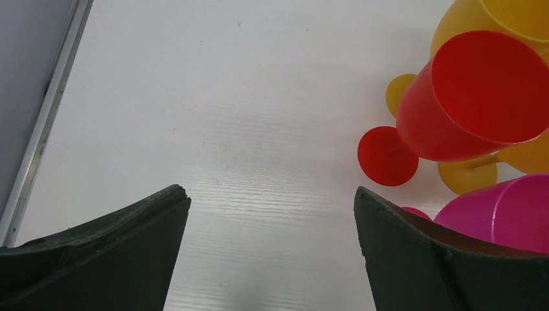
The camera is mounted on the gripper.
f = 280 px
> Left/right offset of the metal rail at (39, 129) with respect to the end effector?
My estimate is 28.5 cm to the left.
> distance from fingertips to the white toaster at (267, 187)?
The camera can't see the white toaster from here.
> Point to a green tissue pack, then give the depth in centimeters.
I can't tell, because I don't see any green tissue pack.
